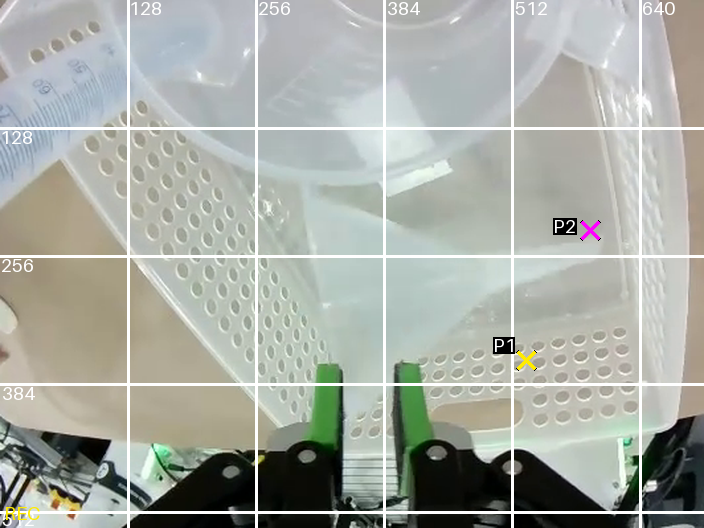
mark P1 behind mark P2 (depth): 1.5 inches.
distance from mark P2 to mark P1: 3.3 inches.
